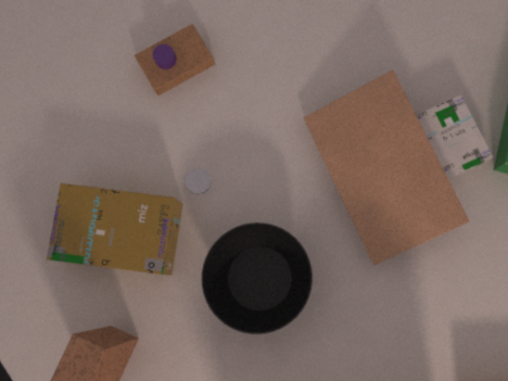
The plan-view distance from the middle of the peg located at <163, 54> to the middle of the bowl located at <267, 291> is 219 millimeters.
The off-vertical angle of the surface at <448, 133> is 90 degrees.
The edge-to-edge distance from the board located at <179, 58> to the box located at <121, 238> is 99 millimeters.
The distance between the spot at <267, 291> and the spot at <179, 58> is 228 millimeters.
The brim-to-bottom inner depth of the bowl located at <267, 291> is 34 millimeters.
